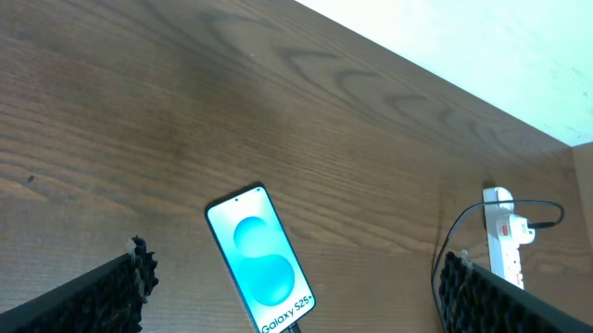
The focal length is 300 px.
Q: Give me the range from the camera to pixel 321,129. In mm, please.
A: 425
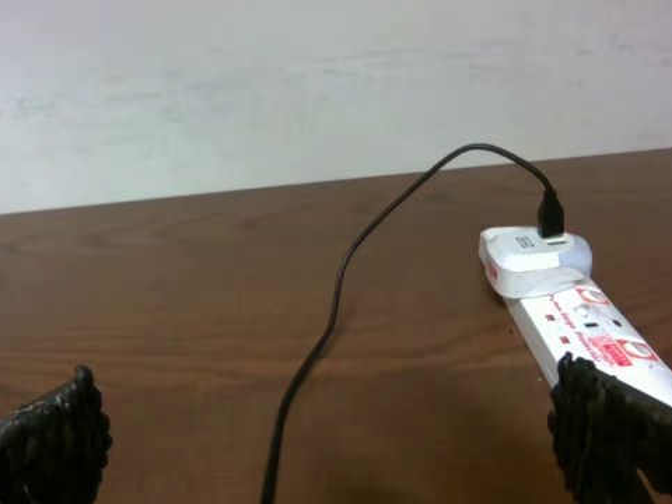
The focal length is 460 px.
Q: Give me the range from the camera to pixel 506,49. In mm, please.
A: 536
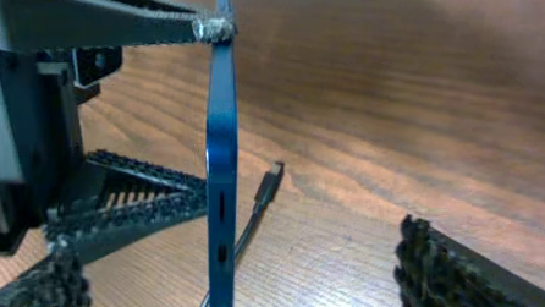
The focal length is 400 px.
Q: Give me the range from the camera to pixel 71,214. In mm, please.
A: 163
